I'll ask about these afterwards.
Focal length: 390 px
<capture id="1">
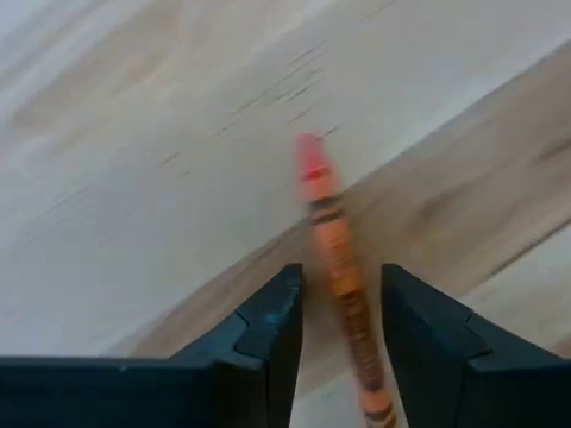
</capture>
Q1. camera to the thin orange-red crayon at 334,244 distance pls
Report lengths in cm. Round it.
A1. 11 centimeters

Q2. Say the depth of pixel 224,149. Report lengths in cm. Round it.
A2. 11 centimeters

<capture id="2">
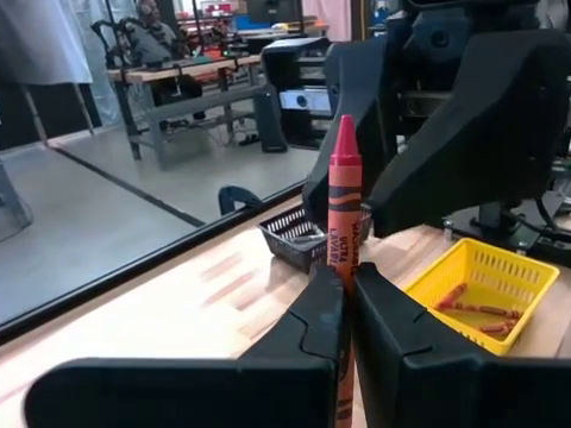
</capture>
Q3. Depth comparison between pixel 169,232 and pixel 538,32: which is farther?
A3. pixel 169,232

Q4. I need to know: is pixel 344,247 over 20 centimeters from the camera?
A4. no

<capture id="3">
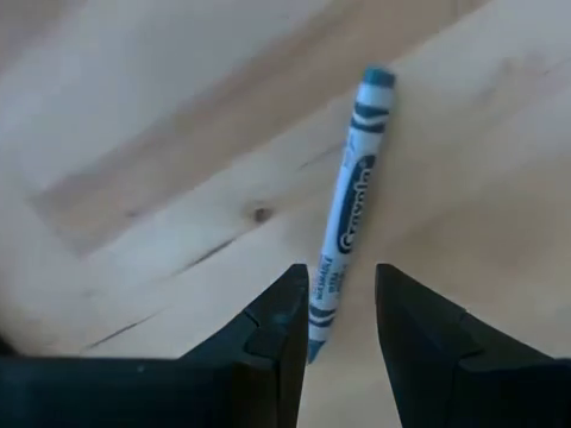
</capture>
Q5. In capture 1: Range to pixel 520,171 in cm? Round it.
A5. 10 centimeters

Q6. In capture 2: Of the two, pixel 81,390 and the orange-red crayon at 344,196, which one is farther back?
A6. the orange-red crayon at 344,196

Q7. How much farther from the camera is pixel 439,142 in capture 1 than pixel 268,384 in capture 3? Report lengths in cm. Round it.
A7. 5 centimeters

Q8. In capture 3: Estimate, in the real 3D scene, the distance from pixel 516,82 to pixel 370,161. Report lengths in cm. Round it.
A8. 4 centimeters

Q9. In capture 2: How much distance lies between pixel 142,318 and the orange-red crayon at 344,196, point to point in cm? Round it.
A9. 47 centimeters

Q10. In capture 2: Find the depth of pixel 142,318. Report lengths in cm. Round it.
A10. 50 centimeters

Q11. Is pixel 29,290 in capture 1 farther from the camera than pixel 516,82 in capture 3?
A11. yes

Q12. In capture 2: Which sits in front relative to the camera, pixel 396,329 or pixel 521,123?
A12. pixel 396,329

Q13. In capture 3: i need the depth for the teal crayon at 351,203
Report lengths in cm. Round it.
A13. 10 centimeters

